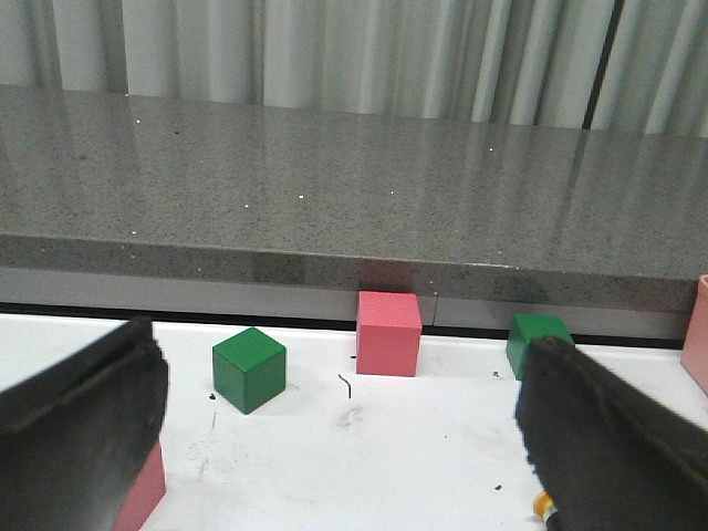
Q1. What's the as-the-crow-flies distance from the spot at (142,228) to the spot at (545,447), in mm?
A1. 555 mm

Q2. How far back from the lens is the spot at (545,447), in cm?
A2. 9.5 cm

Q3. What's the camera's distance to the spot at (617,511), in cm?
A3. 7.8 cm

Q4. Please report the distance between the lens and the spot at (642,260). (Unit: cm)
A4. 59.7 cm

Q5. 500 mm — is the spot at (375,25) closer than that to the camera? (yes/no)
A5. no

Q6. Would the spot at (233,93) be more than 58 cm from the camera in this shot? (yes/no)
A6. yes

